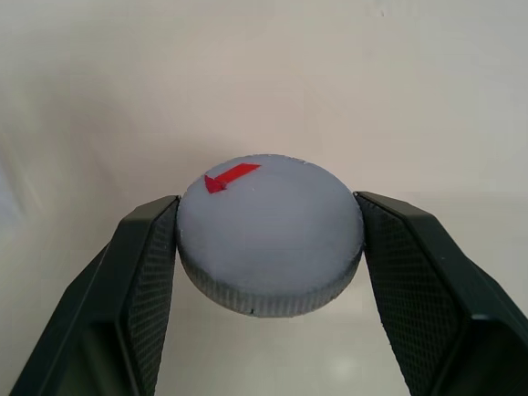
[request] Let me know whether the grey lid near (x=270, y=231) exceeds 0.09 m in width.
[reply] no
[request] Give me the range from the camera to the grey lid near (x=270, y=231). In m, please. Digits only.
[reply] 0.087
